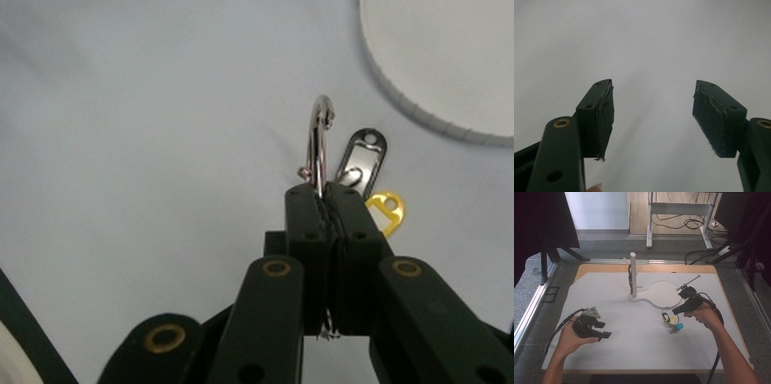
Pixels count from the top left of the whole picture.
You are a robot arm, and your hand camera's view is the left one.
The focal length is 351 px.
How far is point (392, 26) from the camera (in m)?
0.199
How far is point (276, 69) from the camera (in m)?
0.225
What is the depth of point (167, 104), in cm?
23.9
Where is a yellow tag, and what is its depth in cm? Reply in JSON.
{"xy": [386, 210], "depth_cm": 19.6}
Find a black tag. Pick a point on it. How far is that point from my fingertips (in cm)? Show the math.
Where the fingertips would meet: pixel (317, 211), depth ≈ 11.2 cm
Black tag: pixel (362, 157), depth ≈ 20.3 cm
Ahead = object depth - fingertip depth = 20.3 - 11.2 = 9.1 cm
Right of the fingertips ≈ 3.3 cm
Down from the fingertips ≈ -2.6 cm
Total distance = √(ahead² + right² + down²) = √(9.1² + 3.3² + (-2.6)²) = 10.0 cm
